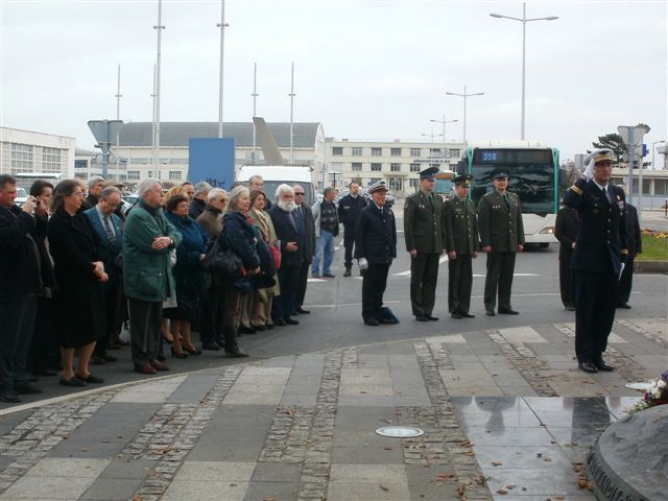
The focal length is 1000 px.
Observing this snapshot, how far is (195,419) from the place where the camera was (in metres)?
7.79

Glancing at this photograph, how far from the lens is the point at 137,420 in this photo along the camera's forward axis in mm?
7746

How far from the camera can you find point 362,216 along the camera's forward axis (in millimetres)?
13312

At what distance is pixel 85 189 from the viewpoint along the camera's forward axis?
9.30 metres

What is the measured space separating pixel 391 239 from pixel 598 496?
786 cm

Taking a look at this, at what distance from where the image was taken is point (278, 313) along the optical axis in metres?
13.4

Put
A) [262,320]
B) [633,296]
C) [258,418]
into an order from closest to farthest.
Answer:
[258,418] < [262,320] < [633,296]

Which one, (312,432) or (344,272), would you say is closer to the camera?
(312,432)

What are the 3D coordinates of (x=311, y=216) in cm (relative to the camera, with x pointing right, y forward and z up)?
(-34, 1534, 52)

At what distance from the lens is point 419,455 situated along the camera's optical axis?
6762 mm

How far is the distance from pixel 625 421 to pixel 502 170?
72.6 feet

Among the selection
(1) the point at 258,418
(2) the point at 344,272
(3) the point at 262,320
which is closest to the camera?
(1) the point at 258,418

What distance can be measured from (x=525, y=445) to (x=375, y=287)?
6419mm

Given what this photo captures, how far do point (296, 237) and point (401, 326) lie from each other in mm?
1875

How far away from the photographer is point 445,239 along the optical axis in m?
13.9

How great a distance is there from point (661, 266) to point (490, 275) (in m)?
8.65

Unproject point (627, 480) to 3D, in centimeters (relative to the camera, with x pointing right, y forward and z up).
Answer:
(157, 538, -123)

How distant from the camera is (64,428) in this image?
7.46 meters

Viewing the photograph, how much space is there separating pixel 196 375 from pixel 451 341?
339 centimetres

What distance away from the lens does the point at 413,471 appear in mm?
6410

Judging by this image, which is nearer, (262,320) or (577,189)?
(577,189)

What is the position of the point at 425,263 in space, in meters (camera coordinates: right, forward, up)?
(1.25, 13.78, -0.18)

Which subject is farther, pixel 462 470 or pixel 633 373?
pixel 633 373
